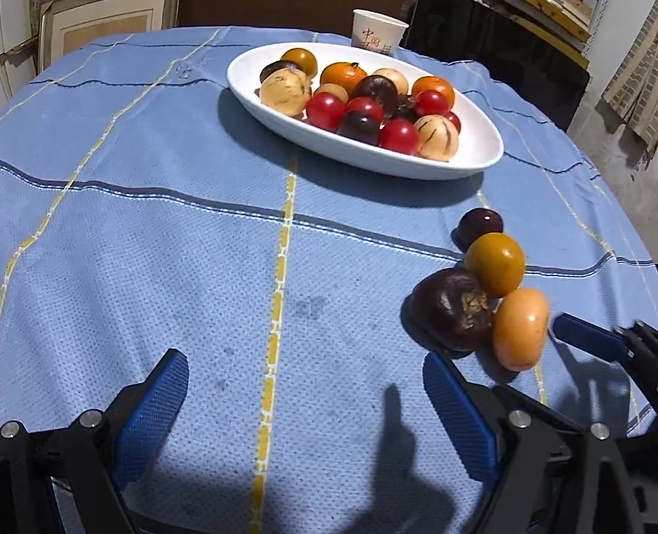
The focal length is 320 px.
Measured from the camera, is the point at (x=556, y=196) farther than the point at (x=119, y=135)?
A. Yes B. No
Answer: A. Yes
Need the closer of the point at (x=474, y=158) and the point at (x=169, y=432) to the camera.
A. the point at (x=474, y=158) B. the point at (x=169, y=432)
Answer: B. the point at (x=169, y=432)
camera to the point at (x=536, y=172) distance pls
A. 632 mm B. 320 mm
Answer: B. 320 mm
